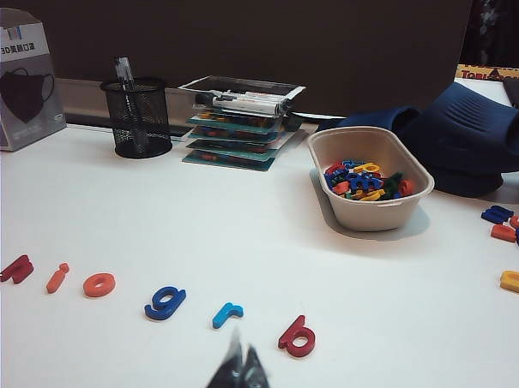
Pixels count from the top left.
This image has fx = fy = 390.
### Would the gripper have to move left or right to meet the light blue letter?
left

### What forward advance puts the fingertips level with the light blue letter?
153 millimeters

